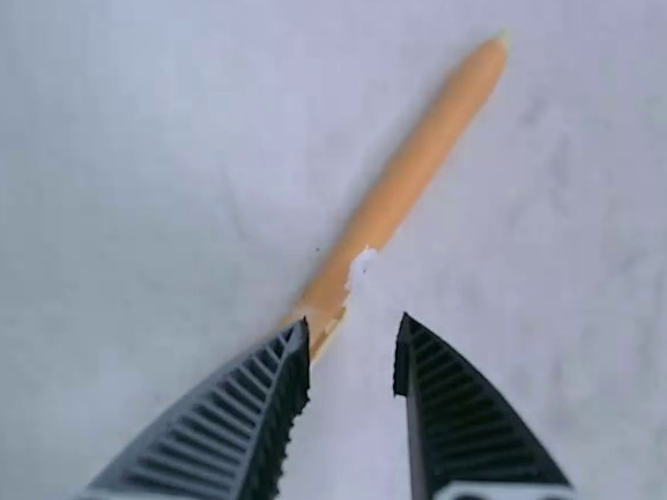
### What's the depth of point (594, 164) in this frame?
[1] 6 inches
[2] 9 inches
1

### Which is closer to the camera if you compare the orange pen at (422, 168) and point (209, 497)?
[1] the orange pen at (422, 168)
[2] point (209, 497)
2

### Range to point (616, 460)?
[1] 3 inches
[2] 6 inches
2

